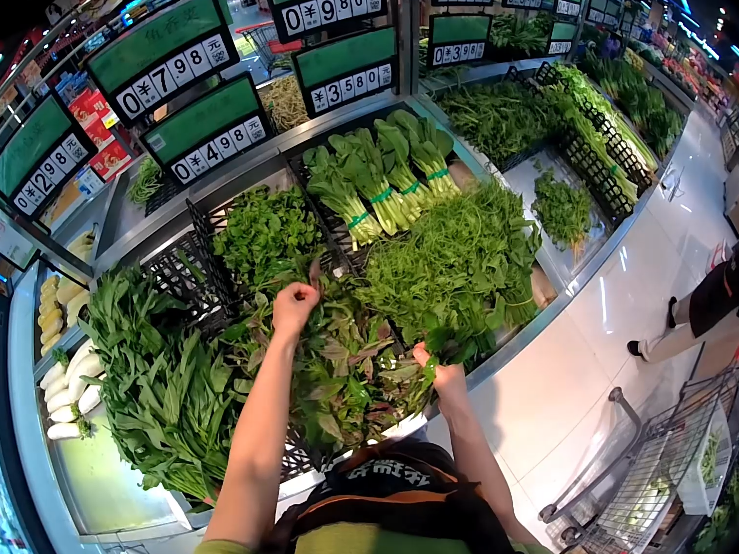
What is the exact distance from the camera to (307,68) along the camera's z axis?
575 millimetres

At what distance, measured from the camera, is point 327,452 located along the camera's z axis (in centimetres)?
55.8

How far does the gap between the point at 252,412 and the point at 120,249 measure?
0.656 metres

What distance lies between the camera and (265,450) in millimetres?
329

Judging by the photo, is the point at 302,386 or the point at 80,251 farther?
the point at 80,251

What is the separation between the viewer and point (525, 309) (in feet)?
2.132

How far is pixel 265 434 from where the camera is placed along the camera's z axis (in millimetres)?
346

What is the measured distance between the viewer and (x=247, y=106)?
55.6cm

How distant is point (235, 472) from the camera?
0.914ft

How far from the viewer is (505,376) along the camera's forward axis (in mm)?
1242

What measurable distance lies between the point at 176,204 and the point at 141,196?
34.2 cm

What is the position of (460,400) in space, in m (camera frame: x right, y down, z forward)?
(0.138, 0.184, 0.407)

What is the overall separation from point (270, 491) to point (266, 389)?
14.7 centimetres

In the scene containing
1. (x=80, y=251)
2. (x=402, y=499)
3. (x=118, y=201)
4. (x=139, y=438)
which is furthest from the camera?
(x=118, y=201)

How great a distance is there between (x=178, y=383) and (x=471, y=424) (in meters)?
0.500

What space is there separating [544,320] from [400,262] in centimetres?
40.8

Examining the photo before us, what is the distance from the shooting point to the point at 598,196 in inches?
32.83

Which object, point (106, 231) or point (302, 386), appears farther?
point (106, 231)

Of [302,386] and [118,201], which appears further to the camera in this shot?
[118,201]

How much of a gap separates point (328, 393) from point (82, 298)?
0.893 metres

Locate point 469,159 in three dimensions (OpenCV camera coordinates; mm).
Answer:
(272, -316, 736)

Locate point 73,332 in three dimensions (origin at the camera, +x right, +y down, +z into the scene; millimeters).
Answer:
(-993, 193, 620)

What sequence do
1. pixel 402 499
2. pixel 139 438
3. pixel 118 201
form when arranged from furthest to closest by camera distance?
pixel 118 201
pixel 139 438
pixel 402 499
